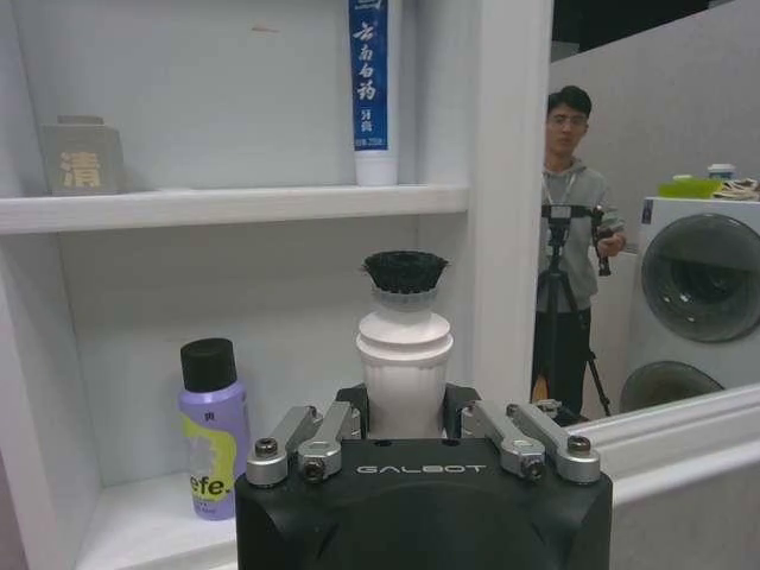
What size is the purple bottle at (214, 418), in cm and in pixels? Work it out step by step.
Physical span ≈ 12.3 cm
Edge pixels: (206, 340), (225, 518)
Span in the image = √((225 - 206)² + (518 - 340)²) = 179 px
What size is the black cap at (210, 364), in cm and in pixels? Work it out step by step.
Physical span ≈ 3.3 cm
Edge pixels: (182, 368), (234, 362)
Span in the image = √((234 - 182)² + (368 - 362)²) = 52 px
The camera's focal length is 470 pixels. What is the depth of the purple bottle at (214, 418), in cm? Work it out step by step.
Distance from the camera = focal length × physical span / span in the image = 470 × 12.3 / 179 = 32.3 cm
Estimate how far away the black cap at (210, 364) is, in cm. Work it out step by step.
Distance from the camera = focal length × physical span / span in the image = 470 × 3.3 / 52 = 29.8 cm
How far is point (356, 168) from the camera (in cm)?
35.9
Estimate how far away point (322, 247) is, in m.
0.382
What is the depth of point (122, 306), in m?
0.343
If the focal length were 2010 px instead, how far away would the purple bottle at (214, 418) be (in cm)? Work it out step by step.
Distance from the camera = focal length × physical span / span in the image = 2010 × 12.3 / 179 = 138.1 cm
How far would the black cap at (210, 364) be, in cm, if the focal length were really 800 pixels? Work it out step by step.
Distance from the camera = focal length × physical span / span in the image = 800 × 3.3 / 52 = 50.8 cm
